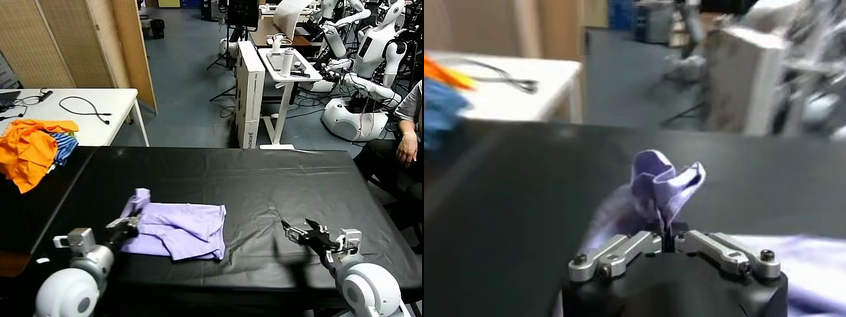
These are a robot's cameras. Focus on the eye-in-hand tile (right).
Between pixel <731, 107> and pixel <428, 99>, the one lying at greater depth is pixel <731, 107>.
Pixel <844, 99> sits 3.39m from the camera.
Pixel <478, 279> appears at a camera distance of 0.31m.
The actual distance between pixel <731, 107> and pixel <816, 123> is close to 1.68m.
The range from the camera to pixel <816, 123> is 2.67m.
